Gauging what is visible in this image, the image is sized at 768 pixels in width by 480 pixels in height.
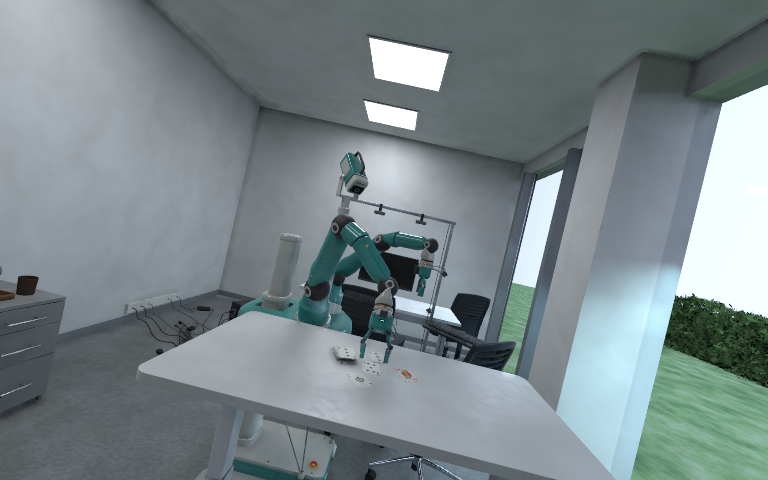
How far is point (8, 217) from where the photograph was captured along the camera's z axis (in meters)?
1.954

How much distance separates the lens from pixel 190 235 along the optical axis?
369.4 centimetres

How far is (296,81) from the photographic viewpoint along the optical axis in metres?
3.429

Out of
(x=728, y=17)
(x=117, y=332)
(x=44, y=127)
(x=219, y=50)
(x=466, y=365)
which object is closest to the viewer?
(x=466, y=365)

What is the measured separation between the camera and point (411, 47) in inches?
91.85

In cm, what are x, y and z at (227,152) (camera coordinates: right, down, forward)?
(-193.5, -108.2, 403.5)

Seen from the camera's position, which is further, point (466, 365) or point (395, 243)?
point (395, 243)

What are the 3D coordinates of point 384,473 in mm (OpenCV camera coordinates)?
(3, 1344, 1878)

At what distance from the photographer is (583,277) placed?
194.0 centimetres

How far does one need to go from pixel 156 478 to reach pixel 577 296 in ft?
7.820

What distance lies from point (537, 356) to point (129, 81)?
3660mm

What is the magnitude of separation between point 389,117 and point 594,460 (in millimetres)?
3625

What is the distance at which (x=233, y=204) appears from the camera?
14.622ft

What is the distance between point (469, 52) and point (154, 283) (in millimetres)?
3548

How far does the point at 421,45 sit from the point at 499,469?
2459mm

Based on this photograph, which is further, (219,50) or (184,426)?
(219,50)

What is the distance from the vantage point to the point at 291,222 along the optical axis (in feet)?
14.891

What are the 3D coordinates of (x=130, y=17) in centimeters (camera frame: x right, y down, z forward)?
(-187.5, -164.6, 241.5)

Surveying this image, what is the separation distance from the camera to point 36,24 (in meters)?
1.874

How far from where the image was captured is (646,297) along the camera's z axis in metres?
1.879

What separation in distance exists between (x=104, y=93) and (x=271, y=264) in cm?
264.5

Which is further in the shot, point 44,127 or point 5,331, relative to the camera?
point 44,127

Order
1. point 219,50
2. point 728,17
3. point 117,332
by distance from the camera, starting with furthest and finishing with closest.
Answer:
point 219,50, point 117,332, point 728,17
